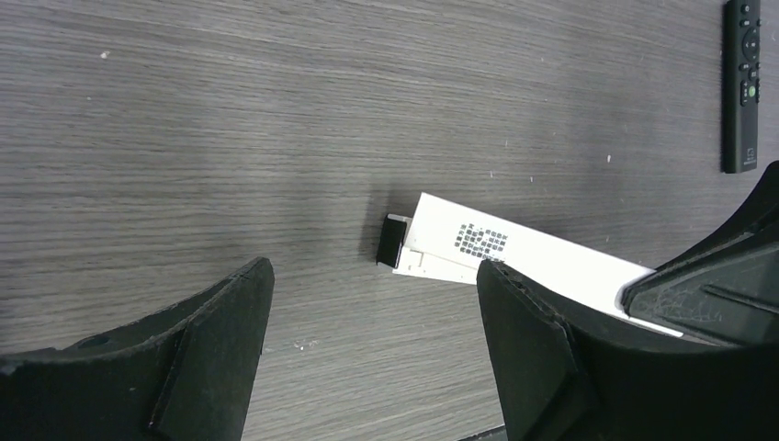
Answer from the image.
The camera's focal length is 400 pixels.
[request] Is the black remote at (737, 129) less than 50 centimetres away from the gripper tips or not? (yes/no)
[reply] Yes.
